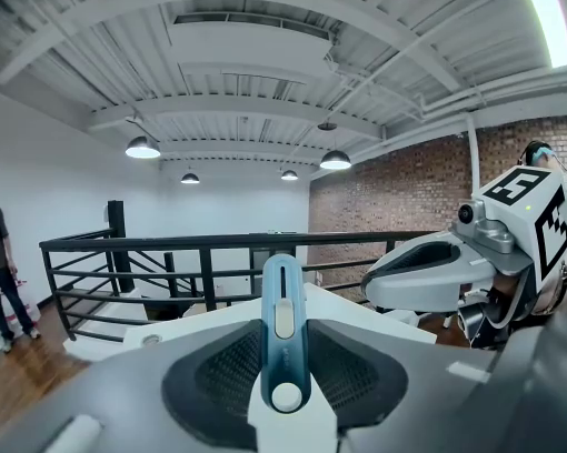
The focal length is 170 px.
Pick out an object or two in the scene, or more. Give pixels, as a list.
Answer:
- knife (285,325)

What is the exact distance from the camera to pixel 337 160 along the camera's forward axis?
2495mm

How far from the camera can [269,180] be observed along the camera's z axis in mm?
6344

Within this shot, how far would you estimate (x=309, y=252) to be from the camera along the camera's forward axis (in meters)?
7.007

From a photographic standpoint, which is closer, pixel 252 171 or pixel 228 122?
pixel 228 122

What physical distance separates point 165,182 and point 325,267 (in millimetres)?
6423

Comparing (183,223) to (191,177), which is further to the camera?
(183,223)

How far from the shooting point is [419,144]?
231.5 cm

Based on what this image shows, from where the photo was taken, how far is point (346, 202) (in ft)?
15.005

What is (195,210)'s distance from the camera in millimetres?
5671

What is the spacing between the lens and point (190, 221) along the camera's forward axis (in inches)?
222.13

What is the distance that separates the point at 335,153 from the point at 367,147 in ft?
5.809

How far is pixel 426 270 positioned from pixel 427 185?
322.0 centimetres

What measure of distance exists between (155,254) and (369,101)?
6153mm

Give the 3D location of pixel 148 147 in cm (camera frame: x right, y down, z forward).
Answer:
(-180.1, -109.8, 180.7)

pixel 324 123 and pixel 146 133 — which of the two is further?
pixel 146 133

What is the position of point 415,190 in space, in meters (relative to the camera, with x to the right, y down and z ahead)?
(2.316, -0.673, 2.509)

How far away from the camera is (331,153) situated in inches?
100.12
